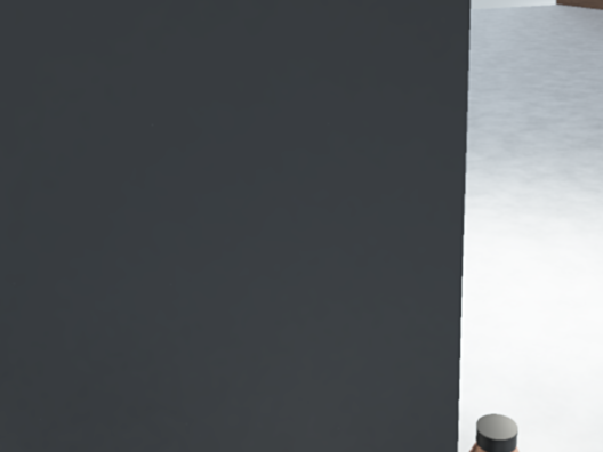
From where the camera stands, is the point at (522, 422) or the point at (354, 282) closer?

The point at (354, 282).

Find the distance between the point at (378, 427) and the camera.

Approximately 32.1 cm.

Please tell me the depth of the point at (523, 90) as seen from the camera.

Approximately 224.2 cm.

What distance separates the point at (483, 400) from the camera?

Approximately 75.4 cm.

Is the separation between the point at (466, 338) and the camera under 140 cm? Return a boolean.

True

